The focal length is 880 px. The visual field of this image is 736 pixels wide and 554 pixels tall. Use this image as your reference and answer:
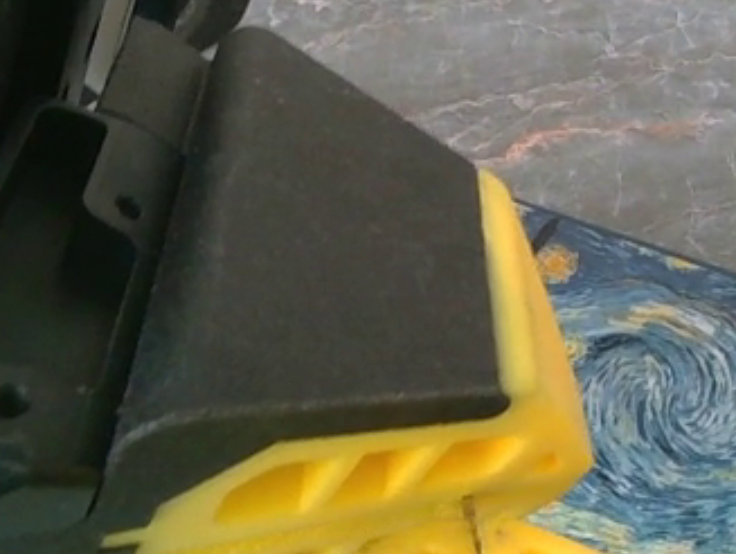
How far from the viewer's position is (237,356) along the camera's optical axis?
77 mm

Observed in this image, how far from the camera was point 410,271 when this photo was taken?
0.303 ft

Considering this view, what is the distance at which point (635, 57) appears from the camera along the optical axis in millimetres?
381

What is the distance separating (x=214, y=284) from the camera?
8.1cm

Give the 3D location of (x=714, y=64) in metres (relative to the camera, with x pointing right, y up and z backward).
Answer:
(0.151, 0.093, -0.364)

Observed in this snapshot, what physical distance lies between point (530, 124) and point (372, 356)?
31.3 cm

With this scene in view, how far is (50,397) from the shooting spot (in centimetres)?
7.4

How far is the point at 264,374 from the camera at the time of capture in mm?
77

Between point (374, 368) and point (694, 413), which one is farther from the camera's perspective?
point (694, 413)

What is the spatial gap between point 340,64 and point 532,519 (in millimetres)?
289

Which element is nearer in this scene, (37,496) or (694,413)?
(37,496)

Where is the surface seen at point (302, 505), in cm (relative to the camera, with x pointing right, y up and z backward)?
(-0.6, -2.3, -9.0)

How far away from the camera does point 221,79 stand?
4.12 inches

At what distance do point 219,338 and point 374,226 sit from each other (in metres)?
0.02

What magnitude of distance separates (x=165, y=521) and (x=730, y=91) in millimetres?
336

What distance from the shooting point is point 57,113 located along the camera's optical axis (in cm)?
9.5

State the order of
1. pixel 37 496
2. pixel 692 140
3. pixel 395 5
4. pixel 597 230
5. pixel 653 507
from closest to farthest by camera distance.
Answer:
pixel 37 496 < pixel 653 507 < pixel 597 230 < pixel 692 140 < pixel 395 5

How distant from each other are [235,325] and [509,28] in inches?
14.56

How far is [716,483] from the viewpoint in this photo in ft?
0.65

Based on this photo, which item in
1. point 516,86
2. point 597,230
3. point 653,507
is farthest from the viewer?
point 516,86

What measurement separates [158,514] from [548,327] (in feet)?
0.15

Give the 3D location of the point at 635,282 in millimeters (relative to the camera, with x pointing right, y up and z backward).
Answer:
(73, -2, -233)

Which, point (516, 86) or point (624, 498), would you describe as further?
point (516, 86)
